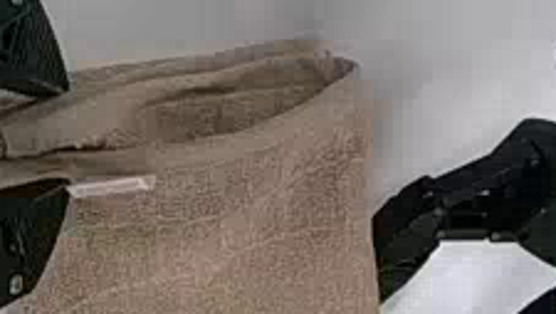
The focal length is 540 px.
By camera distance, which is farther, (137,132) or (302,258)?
(302,258)

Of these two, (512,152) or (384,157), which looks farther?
(384,157)

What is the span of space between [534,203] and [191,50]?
0.592 feet

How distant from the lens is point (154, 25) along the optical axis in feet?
0.835

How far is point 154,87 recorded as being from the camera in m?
0.229

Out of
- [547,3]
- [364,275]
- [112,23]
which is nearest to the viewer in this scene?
[112,23]

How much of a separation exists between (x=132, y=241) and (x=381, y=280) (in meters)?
0.147

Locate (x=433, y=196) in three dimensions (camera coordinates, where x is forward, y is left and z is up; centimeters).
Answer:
(27.6, -7.8, -2.0)

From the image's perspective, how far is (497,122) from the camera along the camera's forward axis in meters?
0.404

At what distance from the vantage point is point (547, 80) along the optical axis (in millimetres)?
429

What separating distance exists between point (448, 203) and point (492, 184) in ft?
0.078

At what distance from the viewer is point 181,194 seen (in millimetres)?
215

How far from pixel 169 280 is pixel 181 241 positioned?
2.1 centimetres

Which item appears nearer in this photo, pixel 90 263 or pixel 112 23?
pixel 90 263

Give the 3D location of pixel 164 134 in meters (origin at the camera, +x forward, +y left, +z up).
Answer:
(0.234, 0.050, 0.010)

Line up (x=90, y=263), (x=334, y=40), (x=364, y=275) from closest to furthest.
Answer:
(x=90, y=263) < (x=364, y=275) < (x=334, y=40)

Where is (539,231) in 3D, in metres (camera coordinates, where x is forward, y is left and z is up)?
(0.261, -0.124, -0.035)

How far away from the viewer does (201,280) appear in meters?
0.240

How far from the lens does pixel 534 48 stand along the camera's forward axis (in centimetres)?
41.4

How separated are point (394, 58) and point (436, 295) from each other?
0.177 m

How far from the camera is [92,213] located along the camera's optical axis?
20.6 centimetres

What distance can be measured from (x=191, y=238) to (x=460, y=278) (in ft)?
0.845

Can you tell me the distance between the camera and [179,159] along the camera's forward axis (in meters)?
0.210
